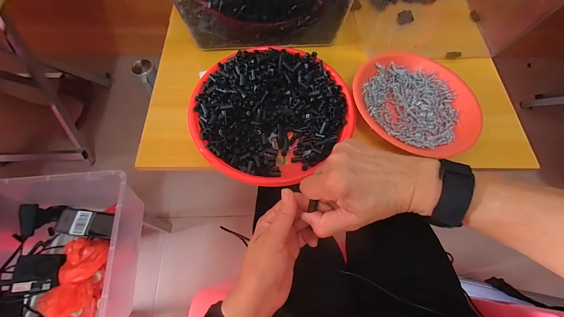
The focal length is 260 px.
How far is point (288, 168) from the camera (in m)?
0.374
